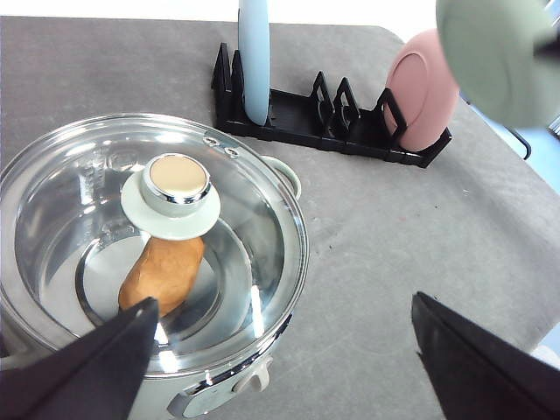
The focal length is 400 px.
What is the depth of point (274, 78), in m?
0.77
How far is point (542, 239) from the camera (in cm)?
75.3
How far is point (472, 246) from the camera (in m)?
0.67
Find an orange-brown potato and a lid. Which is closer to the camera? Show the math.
Orange-brown potato: pixel (164, 271), depth ≈ 33.1 cm
Lid: pixel (73, 245), depth ≈ 37.3 cm
Depths: 33.1 < 37.3
Closer to the camera: orange-brown potato
